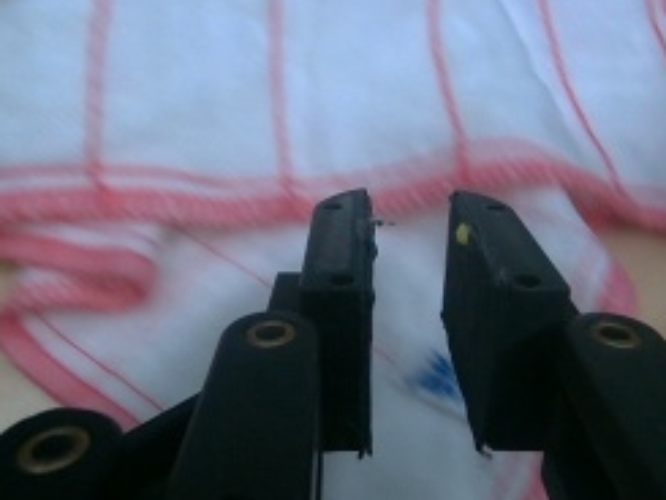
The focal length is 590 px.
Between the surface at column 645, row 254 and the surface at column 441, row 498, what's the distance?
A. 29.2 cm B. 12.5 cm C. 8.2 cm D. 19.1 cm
C.

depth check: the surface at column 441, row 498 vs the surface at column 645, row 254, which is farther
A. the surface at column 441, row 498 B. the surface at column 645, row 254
B.

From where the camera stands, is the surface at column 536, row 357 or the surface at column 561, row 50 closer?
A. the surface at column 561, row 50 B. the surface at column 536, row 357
B.

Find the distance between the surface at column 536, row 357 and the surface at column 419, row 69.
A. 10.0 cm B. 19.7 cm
A.

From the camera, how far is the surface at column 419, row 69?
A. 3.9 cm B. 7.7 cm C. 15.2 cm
C.

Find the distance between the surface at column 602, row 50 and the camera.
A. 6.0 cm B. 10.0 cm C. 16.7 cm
C.

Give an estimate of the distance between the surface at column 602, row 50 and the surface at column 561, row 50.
1.2 cm

